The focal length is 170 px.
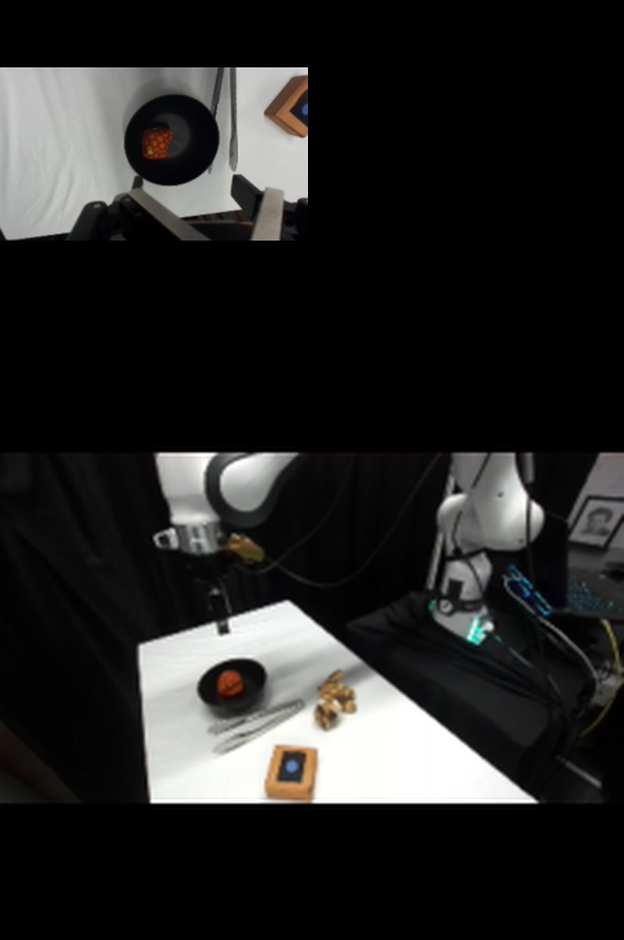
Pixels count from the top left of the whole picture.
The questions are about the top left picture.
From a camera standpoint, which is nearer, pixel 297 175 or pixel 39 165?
pixel 39 165

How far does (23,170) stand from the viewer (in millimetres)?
366

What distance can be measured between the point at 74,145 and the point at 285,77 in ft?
1.481

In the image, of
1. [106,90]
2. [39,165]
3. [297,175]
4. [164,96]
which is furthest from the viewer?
[297,175]

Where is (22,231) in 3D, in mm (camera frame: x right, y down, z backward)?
(-333, 192, -420)

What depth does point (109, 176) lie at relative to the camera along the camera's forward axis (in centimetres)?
38.4

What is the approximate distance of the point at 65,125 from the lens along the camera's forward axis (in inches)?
13.36

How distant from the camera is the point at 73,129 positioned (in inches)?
13.52

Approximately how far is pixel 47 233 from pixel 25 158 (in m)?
0.205

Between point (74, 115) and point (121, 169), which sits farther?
point (121, 169)

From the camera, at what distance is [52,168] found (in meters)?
0.369

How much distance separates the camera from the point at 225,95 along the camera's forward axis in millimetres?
338

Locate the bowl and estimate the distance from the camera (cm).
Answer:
(196,141), 35.3 cm

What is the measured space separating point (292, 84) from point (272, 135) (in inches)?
4.15

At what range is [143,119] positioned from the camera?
325mm

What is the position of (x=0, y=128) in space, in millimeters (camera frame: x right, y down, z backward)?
(-308, -55, -333)

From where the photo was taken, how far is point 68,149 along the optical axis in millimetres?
356

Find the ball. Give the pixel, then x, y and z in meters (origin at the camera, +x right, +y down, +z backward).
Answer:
(157,143), at (0.006, -0.025, -0.333)

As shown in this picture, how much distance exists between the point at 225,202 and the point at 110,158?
0.311 m
